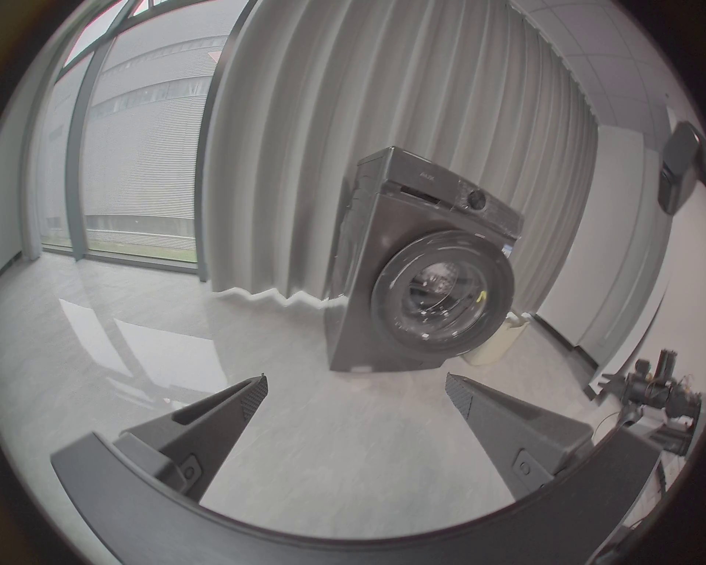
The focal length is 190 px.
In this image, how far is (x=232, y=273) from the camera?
3.304ft

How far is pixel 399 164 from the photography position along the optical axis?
406mm

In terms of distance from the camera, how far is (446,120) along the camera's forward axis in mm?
791

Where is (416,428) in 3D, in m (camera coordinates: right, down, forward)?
(0.251, 0.573, 0.605)

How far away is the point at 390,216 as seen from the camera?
0.473 metres

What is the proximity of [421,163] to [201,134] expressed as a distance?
1.065m

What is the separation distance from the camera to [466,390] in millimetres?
75

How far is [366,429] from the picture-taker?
22.69 inches

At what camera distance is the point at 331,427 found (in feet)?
1.831

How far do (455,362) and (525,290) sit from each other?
1466 millimetres

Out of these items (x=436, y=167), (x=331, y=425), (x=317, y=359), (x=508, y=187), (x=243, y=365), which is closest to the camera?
(x=436, y=167)

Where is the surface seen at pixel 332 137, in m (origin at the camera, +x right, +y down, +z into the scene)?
(-0.091, -0.685, 0.768)

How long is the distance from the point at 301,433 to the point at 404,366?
52.5 cm

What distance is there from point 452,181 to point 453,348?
560 mm

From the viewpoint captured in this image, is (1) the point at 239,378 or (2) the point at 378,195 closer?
(2) the point at 378,195

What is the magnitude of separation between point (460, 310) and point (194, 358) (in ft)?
3.563

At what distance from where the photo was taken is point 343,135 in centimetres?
74.9

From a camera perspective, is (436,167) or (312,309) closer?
(436,167)

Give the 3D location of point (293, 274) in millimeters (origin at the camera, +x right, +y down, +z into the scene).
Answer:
(-333, -44, 1070)

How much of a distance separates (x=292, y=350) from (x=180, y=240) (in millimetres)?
1111

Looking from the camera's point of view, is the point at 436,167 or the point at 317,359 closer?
the point at 436,167

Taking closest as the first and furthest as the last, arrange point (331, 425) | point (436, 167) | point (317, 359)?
point (436, 167)
point (331, 425)
point (317, 359)

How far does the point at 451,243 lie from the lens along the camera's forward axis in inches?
18.91
